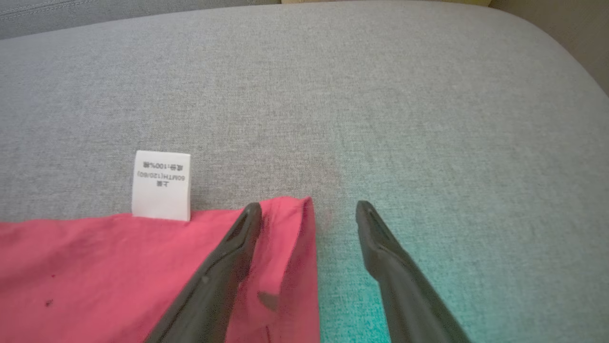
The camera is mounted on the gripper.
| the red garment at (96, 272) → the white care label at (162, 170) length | 2.1 in. |
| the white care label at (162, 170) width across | 1.0 in. |
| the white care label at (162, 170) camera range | 4.3 in. |
